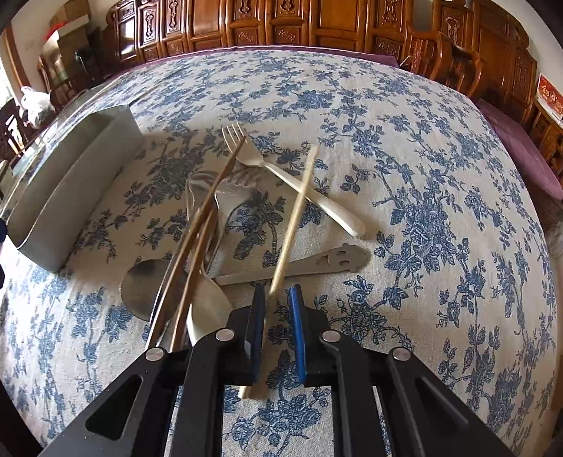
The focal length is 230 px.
[request] does the spot at pixel (95, 313) sit closer to the lens than the spot at pixel (362, 66) does
Write 1 for yes and 0 for no.
[reply] 1
[request] what is distance of the spot at pixel (251, 293) to the camera
I need it in cm. A rough figure will do.
[reply] 14 centimeters
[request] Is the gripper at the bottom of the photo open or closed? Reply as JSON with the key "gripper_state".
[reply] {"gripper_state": "open"}
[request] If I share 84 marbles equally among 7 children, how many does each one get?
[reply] 12 marbles each
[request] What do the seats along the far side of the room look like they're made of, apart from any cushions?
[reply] They seem to be made of carved, polished brown wood.
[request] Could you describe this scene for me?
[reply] A black gripper reaches over a table covered in a blue and white floral pattern, where chopsticks, spoons and a fork lie in a loose pile. A grey tray sits off to the left, and carved wooden furniture lines the far side of the table.
